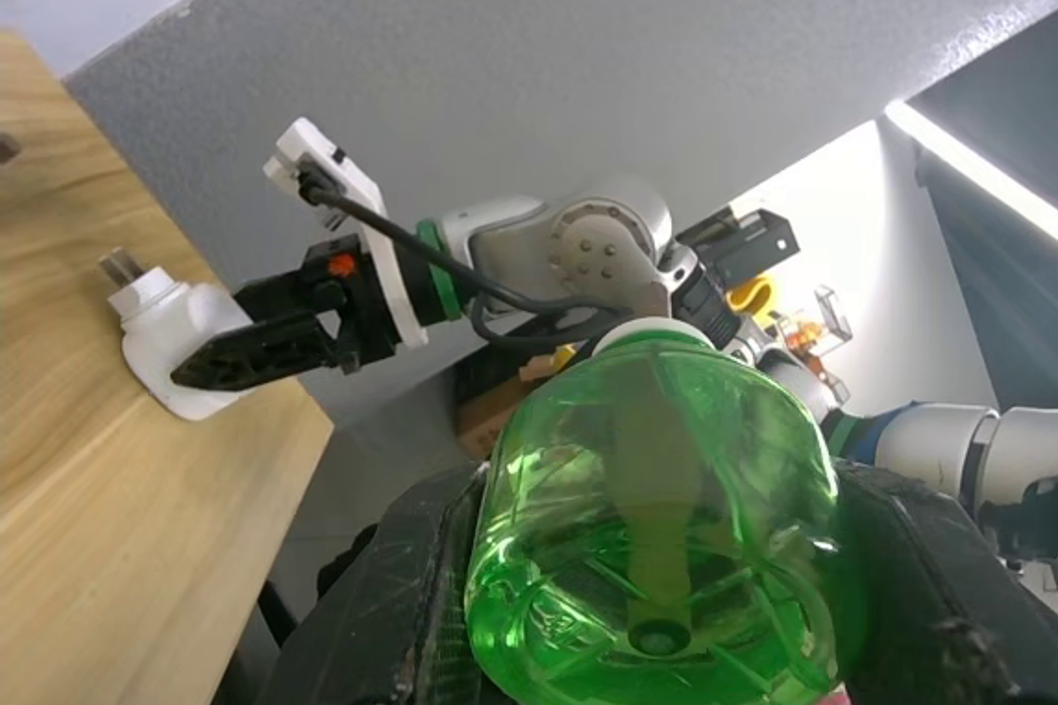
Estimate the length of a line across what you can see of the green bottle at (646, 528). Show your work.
Real size ≈ 3.7 cm
Opposite edges: (478, 528), (835, 528)
Size in pixels = 835 - 478 = 357 px
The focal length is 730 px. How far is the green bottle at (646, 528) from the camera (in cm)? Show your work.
Depth = focal length × real size / size in pixels = 730 × 3.7 / 357 = 7.6 cm
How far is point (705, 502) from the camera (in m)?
0.070
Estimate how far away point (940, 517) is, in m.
0.074
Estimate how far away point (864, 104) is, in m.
0.886
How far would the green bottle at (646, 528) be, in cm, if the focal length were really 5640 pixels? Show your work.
Depth = focal length × real size / size in pixels = 5640 × 3.7 / 357 = 58.5 cm
